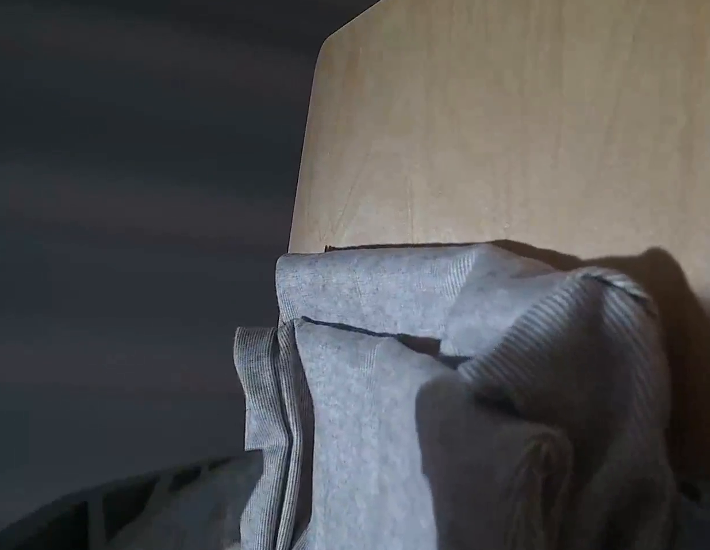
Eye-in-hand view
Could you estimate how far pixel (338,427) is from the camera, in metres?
0.232 m

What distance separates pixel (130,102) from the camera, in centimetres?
79.1 cm

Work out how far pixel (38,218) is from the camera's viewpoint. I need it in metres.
0.769 m

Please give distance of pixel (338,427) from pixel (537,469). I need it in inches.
6.2 in

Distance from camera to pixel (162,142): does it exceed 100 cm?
no

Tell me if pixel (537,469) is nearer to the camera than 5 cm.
no

